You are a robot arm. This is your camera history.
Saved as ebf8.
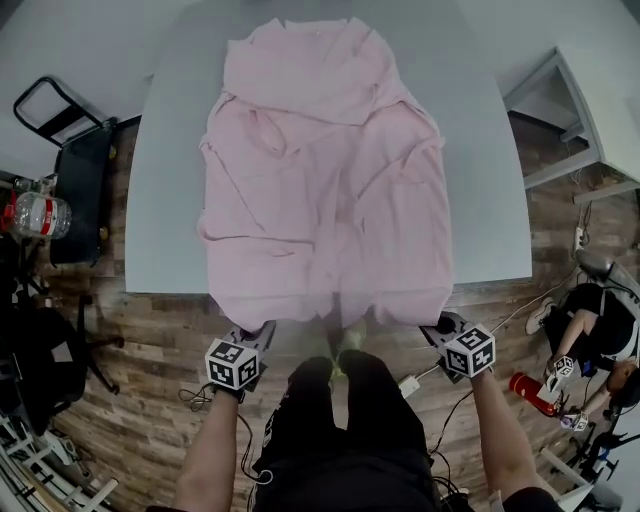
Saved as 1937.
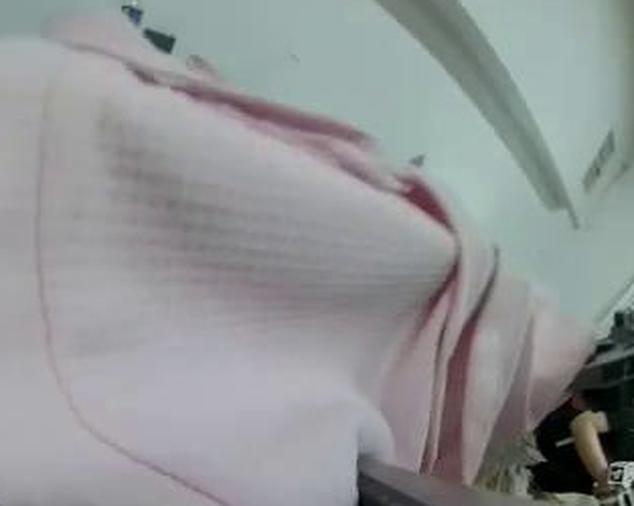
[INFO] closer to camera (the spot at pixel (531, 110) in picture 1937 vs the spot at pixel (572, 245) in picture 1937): the spot at pixel (531, 110) in picture 1937
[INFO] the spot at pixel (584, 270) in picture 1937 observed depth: 2.57 m
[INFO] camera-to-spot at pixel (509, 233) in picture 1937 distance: 2.23 m
